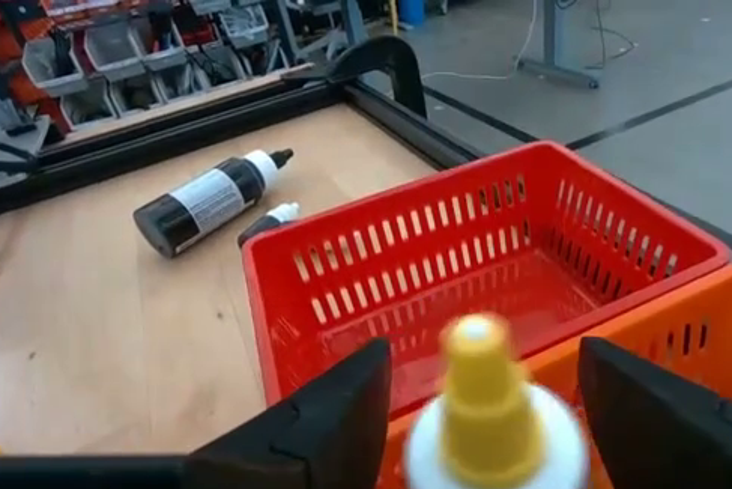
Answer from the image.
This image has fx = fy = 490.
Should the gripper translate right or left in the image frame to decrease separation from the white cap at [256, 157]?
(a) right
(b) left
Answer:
(b)
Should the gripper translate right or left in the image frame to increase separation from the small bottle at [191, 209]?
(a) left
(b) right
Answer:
(b)
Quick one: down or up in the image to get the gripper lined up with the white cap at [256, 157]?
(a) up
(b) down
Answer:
(a)
